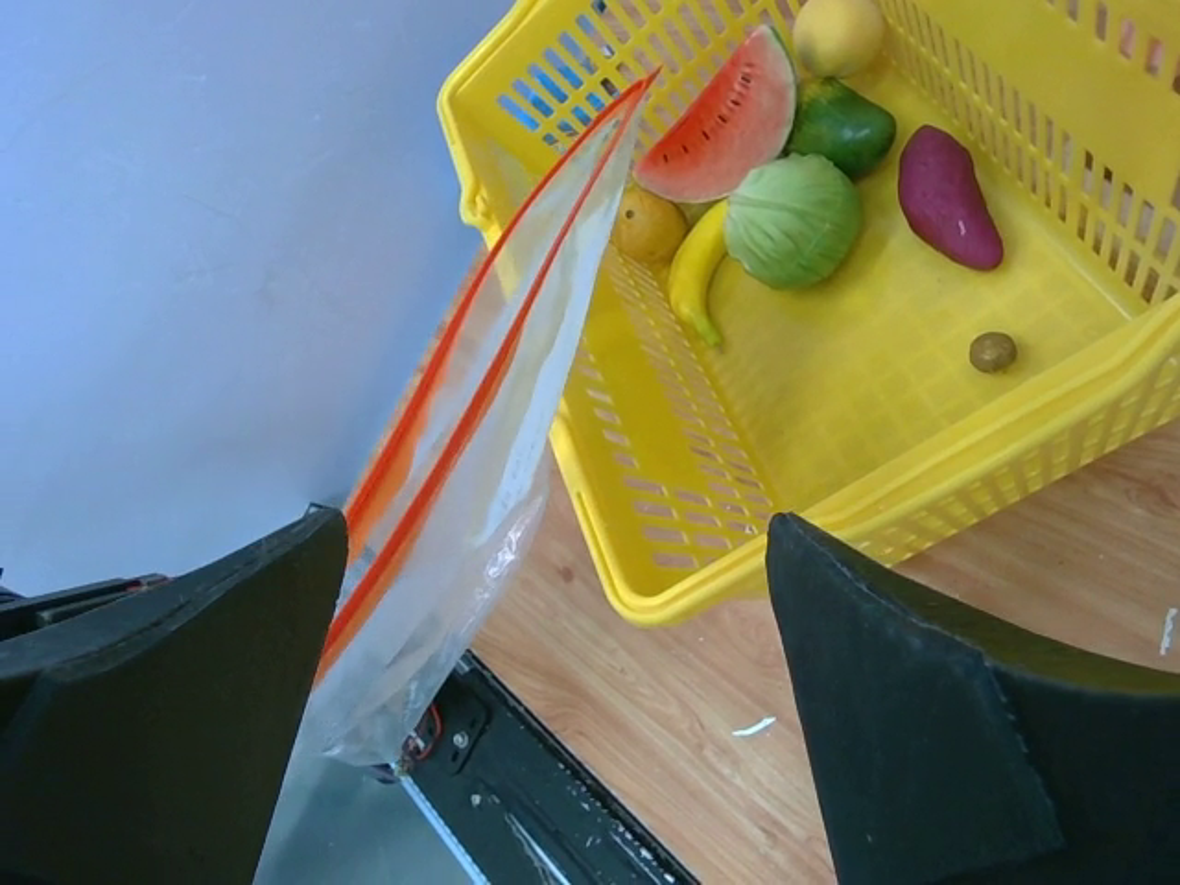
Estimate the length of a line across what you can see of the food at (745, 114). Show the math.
True size ~ 13.2 cm
Edges: (671, 199), (790, 63)
Size in the image = sqrt((790 - 671)**2 + (199 - 63)**2) = 181 px
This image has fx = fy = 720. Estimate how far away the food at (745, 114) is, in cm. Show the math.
Distance from the camera = focal length * true size / size in the image = 720 * 13.2 / 181 = 52.5 cm
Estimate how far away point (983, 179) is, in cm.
50.3
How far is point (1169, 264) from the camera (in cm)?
37.1
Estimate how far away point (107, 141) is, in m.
0.629
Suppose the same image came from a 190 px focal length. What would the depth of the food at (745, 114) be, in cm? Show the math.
Distance from the camera = focal length * true size / size in the image = 190 * 13.2 / 181 = 13.9 cm
